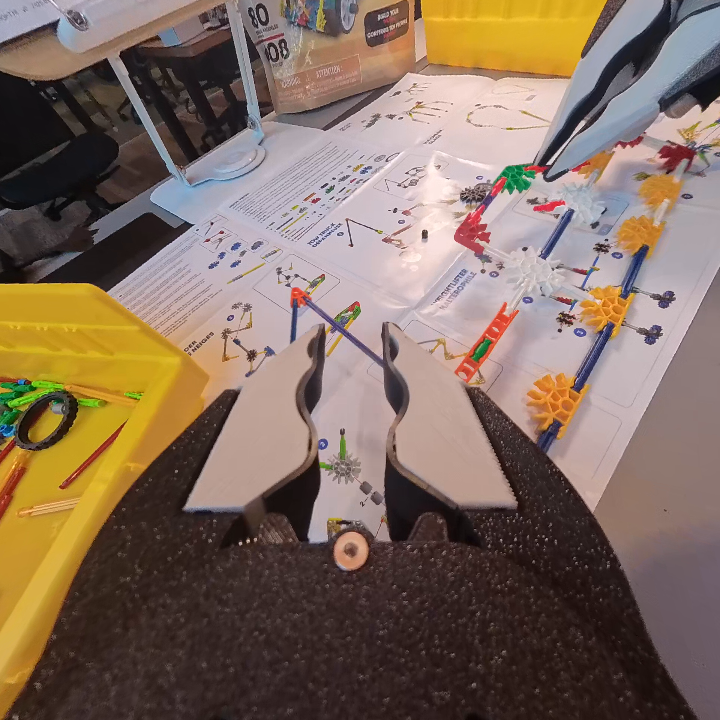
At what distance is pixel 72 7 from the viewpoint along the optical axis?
22.6cm

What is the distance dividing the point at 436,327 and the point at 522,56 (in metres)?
0.429

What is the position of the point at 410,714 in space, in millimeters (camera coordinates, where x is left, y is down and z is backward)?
(-6, 43, -37)

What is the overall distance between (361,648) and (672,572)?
0.162 meters

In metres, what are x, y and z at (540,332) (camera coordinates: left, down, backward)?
(-0.118, -0.018, -0.196)

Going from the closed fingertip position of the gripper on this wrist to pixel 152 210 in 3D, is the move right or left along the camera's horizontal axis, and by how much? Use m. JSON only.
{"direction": "left", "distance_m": 0.277}

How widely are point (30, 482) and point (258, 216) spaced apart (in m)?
0.299

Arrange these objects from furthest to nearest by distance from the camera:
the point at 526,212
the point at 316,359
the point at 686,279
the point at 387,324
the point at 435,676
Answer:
the point at 526,212 → the point at 686,279 → the point at 387,324 → the point at 316,359 → the point at 435,676

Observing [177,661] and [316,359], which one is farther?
[316,359]

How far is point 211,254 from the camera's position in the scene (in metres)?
0.315

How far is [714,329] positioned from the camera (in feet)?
0.573

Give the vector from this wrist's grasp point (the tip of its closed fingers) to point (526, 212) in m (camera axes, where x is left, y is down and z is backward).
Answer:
(-0.142, -0.111, -0.105)

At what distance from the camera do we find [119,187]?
2324 mm

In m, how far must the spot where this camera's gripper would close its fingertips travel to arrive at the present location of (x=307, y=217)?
0.223

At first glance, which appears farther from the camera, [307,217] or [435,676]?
[307,217]

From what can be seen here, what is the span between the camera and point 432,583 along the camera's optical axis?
48 mm

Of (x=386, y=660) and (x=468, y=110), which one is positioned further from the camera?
(x=468, y=110)

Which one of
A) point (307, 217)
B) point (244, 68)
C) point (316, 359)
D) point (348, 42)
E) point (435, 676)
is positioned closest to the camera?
point (435, 676)

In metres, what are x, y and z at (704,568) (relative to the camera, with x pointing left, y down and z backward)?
(-0.142, 0.086, -0.124)

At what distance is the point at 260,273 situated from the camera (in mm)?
286

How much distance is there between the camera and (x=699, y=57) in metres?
0.168

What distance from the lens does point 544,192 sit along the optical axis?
267 millimetres

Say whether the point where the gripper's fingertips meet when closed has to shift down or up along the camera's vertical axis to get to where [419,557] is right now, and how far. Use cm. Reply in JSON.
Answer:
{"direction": "down", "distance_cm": 4.8}

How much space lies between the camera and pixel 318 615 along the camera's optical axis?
4.5 centimetres

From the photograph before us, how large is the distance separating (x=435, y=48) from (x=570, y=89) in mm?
374

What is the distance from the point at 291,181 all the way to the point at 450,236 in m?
0.218

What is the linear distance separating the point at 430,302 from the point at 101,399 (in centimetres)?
26.2
